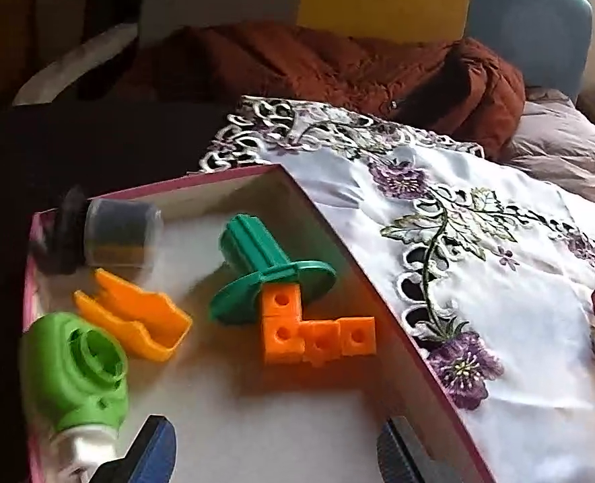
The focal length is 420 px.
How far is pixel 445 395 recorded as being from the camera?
0.592 feet

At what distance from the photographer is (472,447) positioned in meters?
0.162

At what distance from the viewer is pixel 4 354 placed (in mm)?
194

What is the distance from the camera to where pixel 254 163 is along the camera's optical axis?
0.371 meters

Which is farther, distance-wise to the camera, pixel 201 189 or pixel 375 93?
pixel 375 93

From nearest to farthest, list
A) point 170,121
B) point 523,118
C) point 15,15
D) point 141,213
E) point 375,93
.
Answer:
point 141,213 < point 170,121 < point 375,93 < point 523,118 < point 15,15

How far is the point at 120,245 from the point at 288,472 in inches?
6.25

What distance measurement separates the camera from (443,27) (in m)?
0.831

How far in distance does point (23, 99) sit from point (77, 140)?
0.971 ft

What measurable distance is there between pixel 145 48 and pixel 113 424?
0.956 m

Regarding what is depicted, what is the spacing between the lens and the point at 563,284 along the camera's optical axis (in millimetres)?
327

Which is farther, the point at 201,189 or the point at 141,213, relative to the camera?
the point at 201,189

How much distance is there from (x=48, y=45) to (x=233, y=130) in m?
1.189

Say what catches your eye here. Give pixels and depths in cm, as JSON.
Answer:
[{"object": "pink-rimmed tray", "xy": [427, 375], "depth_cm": 19.1}, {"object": "teal flanged peg", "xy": [265, 274], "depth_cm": 21.6}, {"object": "small grey jar", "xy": [120, 233], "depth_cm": 23.0}, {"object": "orange clip", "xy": [134, 314], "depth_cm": 20.2}, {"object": "green housing", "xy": [77, 375], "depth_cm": 14.7}]

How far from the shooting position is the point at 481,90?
0.639 metres

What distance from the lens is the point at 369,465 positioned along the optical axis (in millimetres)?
178

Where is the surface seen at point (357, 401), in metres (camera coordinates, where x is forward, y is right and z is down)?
(0.204, 0.032, 0.083)

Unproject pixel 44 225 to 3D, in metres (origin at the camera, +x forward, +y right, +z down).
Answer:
(0.247, -0.172, -0.017)
